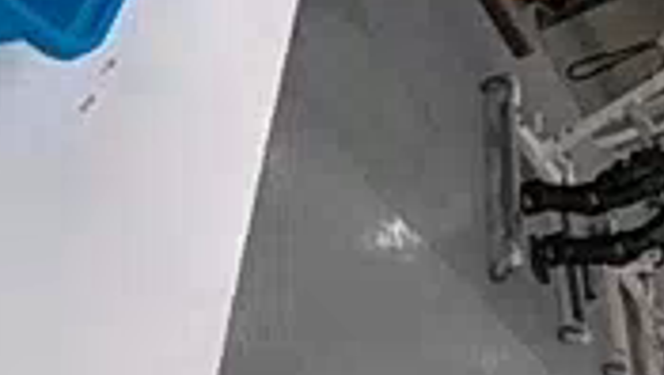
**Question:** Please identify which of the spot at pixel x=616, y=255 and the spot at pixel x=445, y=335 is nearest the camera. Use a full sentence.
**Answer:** From the camera's viewpoint, the closer of the spot at pixel x=616, y=255 and the spot at pixel x=445, y=335 is the spot at pixel x=445, y=335.

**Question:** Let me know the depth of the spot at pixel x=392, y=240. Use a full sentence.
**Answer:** The camera is separated from the spot at pixel x=392, y=240 by 2.48 m.

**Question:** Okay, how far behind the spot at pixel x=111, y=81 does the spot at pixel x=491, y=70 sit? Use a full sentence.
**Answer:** The difference in camera distance, the spot at pixel x=491, y=70 minus the spot at pixel x=111, y=81, is 3.24 m.

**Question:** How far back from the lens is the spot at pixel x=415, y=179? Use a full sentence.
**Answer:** From the lens, the spot at pixel x=415, y=179 is about 2.74 m away.

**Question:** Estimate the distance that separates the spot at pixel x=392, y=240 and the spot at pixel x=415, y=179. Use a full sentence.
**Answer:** The estimated distance from the spot at pixel x=415, y=179 to the spot at pixel x=392, y=240 is 0.33 m.

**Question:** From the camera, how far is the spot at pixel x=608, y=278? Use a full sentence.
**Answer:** In camera coordinates, the spot at pixel x=608, y=278 has a depth of 4.11 m.

